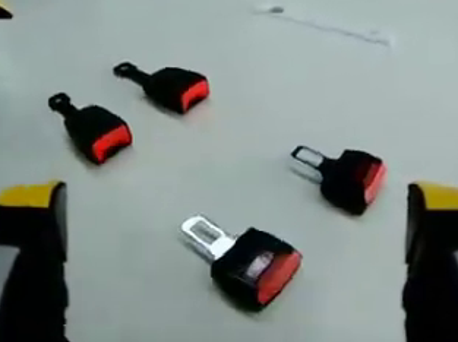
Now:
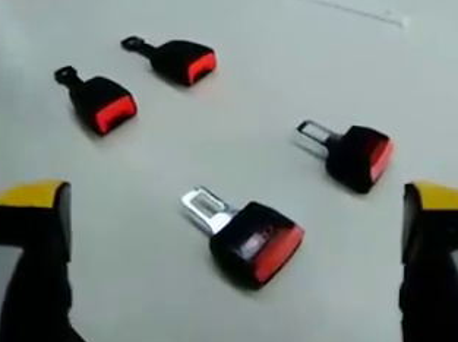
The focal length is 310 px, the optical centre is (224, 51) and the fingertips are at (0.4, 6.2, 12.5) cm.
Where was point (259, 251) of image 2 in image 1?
[260, 275]
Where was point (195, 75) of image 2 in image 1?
[188, 102]
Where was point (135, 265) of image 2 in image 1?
[136, 290]
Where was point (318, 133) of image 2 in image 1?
[312, 158]
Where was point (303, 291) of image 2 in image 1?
[303, 312]
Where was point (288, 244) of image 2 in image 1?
[287, 268]
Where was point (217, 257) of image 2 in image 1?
[218, 282]
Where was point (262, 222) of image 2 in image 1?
[261, 248]
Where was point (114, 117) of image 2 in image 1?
[110, 146]
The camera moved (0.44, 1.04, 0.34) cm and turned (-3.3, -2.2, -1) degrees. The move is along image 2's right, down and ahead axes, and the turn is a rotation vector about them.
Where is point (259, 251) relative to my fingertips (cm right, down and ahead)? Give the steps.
In image 1: (260, 275)
Lens distortion: too large to triangulate
Depth by eye ~ 15.7 cm
Right of the camera ~ 2.1 cm
Down from the camera ~ 12.0 cm
Offset = (right, down, depth) - fingertips = (2.1, 12.0, 15.7) - (0.4, 6.2, 12.5) = (1.7, 5.8, 3.2) cm
Between the fingers? no
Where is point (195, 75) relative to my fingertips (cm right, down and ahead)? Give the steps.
In image 1: (188, 102)
Lens distortion: small
With the camera's turn undone = (188, 102) rotated by (3.3, 2.2, 1) degrees = (200, 83)
Disparity in y = 83 - 75 = 8 px, too small to triangulate
Depth by eye ~ 34.4 cm
Right of the camera = (x - centre x) * depth / focal length = (195 - 224) * 34.4 / 310 = -3.2 cm
Down from the camera = (y - centre y) * depth / focal length = (75 - 51) * 34.4 / 310 = 2.7 cm
Offset = (right, down, depth) - fingertips = (-3.2, 2.7, 34.4) - (0.4, 6.2, 12.5) = (-3.6, -3.5, 21.9) cm
Between the fingers? no
